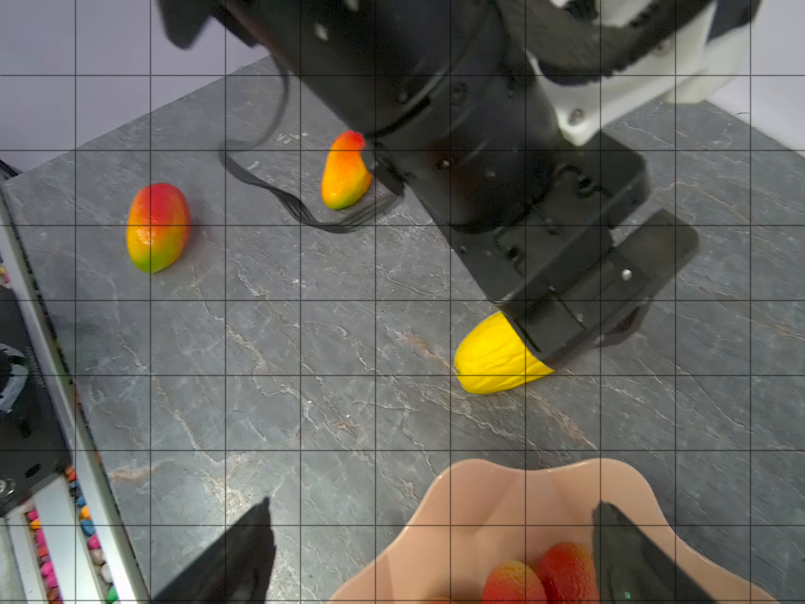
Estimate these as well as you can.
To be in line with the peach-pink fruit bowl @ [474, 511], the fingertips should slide 3 cm to the right.
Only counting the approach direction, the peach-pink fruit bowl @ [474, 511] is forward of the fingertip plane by 9 cm.
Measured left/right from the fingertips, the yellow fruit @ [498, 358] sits 5 cm to the right.
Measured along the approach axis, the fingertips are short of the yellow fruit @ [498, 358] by 16 cm.
